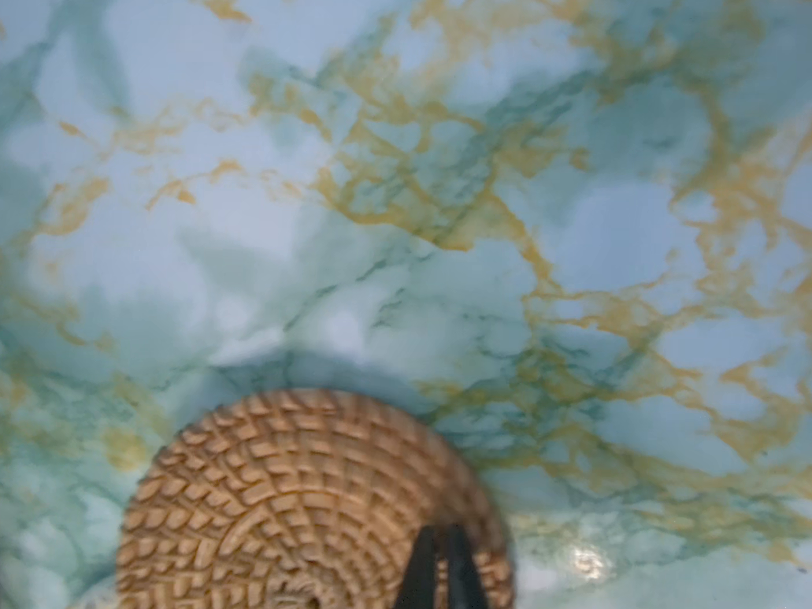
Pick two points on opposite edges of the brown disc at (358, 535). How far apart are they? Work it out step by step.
Actual size: about 9.8 cm
Edge pixels: (122, 535), (503, 535)
Size in pixels = 503 - 122 = 381 px
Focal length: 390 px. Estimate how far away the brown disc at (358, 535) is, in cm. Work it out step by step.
Depth = focal length * actual size / size in pixels = 390 * 9.8 / 381 = 10.0 cm
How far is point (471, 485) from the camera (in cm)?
9.4
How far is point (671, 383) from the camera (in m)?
0.088
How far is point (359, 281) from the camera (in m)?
0.095
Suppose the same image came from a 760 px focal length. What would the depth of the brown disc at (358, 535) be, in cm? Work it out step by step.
Depth = focal length * actual size / size in pixels = 760 * 9.8 / 381 = 19.5 cm
